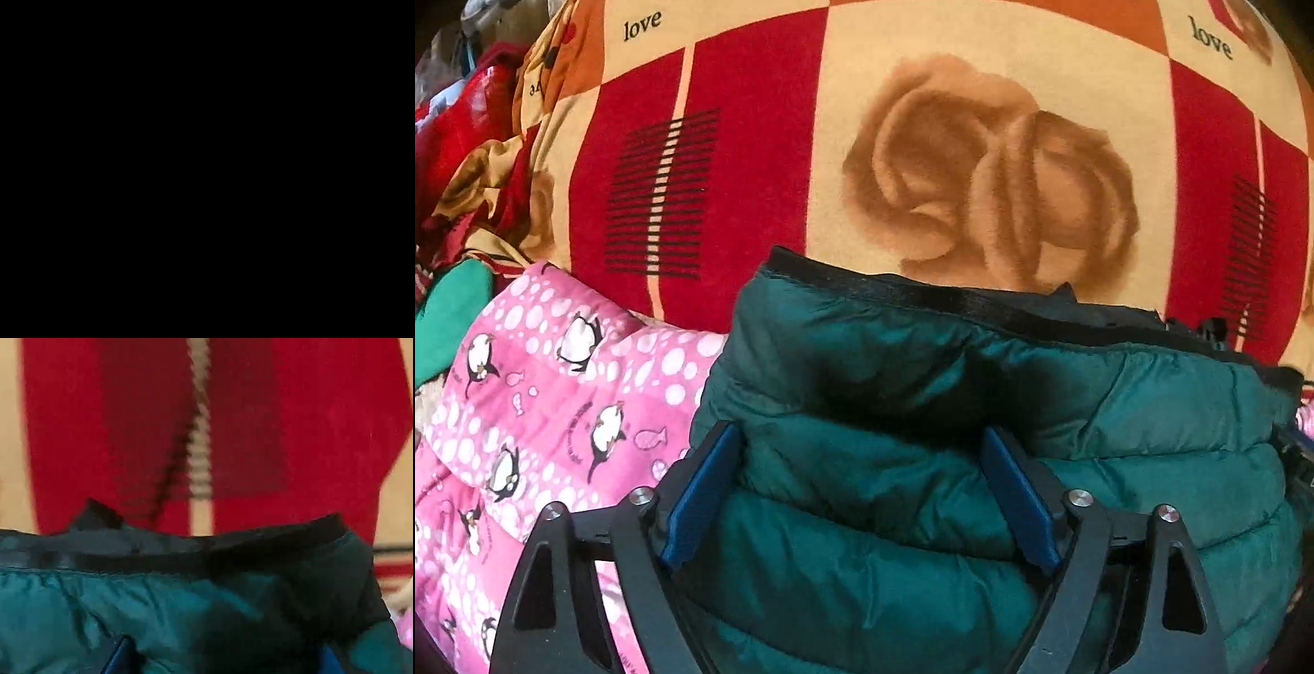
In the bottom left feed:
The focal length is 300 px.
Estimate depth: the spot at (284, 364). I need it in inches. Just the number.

6.3

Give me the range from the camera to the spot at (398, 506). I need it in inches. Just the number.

6.3

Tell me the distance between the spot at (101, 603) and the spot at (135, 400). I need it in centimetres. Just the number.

12.2

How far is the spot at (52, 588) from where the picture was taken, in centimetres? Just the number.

11.0

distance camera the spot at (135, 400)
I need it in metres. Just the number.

0.173

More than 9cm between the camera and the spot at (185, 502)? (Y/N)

Y

